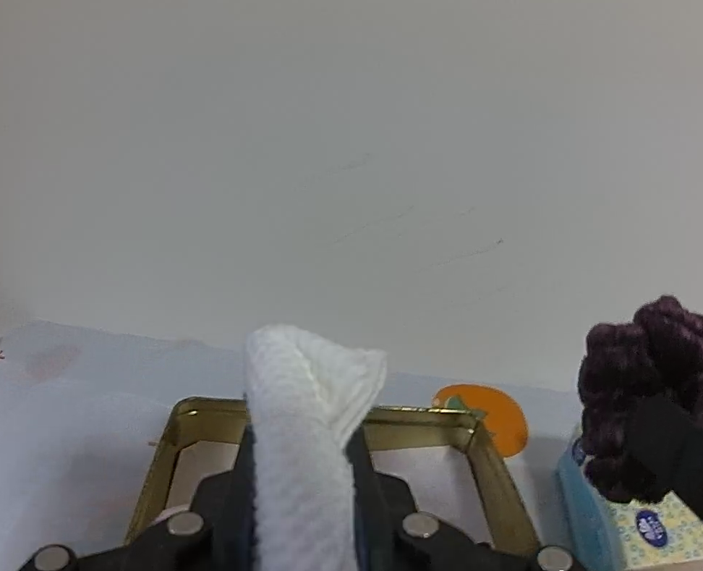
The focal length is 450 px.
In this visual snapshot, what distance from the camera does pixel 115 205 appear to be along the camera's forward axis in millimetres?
355

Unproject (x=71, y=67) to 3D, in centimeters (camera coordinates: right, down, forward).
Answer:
(-23.9, -20.3, 30.3)

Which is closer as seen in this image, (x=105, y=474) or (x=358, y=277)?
(x=105, y=474)

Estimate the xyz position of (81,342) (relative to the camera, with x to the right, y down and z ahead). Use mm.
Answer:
(-267, 52, 379)

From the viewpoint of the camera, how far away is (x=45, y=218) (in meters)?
0.359

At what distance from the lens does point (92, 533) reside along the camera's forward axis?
197 mm

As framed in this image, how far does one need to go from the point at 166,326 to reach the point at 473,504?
31.6cm

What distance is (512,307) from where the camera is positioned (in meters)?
0.383

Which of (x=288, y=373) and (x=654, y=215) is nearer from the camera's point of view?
(x=288, y=373)

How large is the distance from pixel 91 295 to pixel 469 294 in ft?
1.194

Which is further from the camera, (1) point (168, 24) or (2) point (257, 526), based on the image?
(1) point (168, 24)

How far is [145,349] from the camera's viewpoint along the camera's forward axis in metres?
0.388

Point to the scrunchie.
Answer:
(652, 386)

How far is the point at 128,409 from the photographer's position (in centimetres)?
30.7

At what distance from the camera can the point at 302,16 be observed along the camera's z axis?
0.956 ft

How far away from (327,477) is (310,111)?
0.293m

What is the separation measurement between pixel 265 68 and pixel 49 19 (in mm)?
220

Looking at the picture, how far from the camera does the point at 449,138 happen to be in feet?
1.072

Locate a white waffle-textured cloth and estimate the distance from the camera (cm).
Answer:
(309, 501), 8.2 cm

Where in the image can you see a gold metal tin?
[497, 458]
